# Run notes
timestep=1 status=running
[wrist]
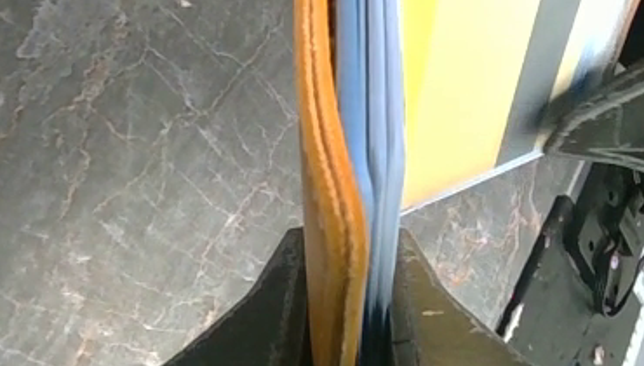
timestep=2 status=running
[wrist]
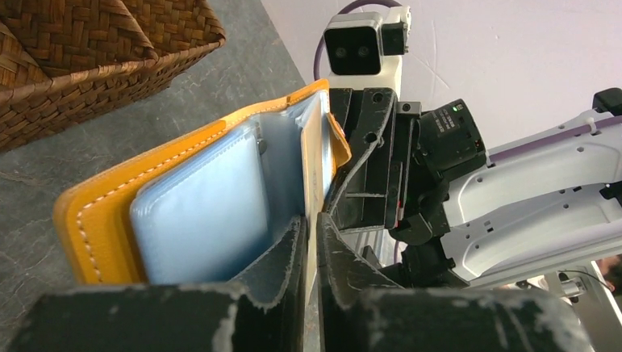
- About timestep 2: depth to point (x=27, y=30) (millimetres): 216
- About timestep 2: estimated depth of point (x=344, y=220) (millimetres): 215
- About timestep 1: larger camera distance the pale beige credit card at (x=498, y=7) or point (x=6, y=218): point (x=6, y=218)
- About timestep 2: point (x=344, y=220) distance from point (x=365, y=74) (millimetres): 129
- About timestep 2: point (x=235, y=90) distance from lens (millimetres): 449
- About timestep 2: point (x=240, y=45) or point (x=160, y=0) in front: point (x=160, y=0)
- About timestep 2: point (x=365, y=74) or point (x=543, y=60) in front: point (x=365, y=74)
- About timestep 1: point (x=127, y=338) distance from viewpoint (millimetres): 242
